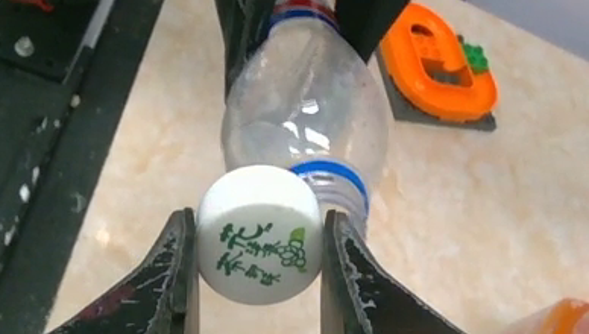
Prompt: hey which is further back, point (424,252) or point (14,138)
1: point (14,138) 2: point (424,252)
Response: 2: point (424,252)

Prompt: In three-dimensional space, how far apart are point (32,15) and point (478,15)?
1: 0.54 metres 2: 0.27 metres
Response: 1: 0.54 metres

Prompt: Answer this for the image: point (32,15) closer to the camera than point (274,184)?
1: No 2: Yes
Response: 1: No

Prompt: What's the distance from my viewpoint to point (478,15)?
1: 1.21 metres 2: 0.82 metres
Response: 2: 0.82 metres

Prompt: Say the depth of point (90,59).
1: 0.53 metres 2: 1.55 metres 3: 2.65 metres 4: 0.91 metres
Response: 1: 0.53 metres

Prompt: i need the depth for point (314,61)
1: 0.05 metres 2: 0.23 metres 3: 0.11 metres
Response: 2: 0.23 metres

